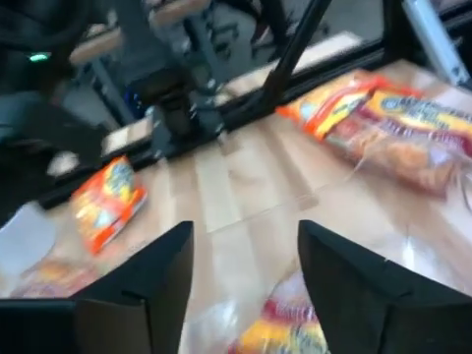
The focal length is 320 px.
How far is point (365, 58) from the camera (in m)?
0.534
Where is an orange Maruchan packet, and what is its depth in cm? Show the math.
Pixel: (108, 200)
Endpoints: (78, 229), (137, 176)
Span in the image = √((137 - 78)² + (229 - 176)²) = 79 px
Physical span ≈ 11.4 cm
Distance from the camera = focal length · physical span / span in the image = 320 · 11.4 / 79 = 46.2 cm
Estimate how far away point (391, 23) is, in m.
0.500
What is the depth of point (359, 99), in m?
0.391
